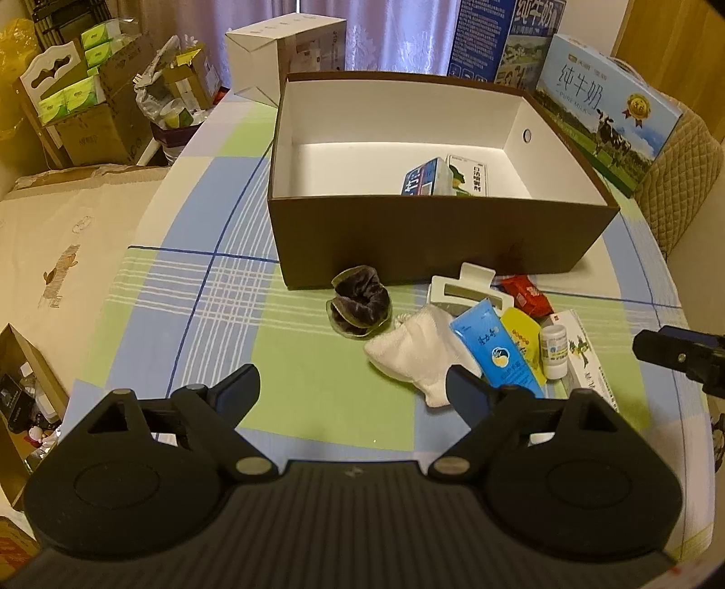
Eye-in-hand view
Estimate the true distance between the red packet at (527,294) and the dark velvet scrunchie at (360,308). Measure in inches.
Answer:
7.1 in
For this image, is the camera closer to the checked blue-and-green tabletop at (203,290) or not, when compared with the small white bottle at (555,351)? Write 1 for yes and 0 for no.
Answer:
0
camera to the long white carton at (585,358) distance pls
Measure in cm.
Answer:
28.0 cm
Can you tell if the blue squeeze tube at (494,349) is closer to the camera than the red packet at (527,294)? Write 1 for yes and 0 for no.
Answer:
1
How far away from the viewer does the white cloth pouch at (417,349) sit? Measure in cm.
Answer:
25.1 cm
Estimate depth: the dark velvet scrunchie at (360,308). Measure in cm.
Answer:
29.2 cm
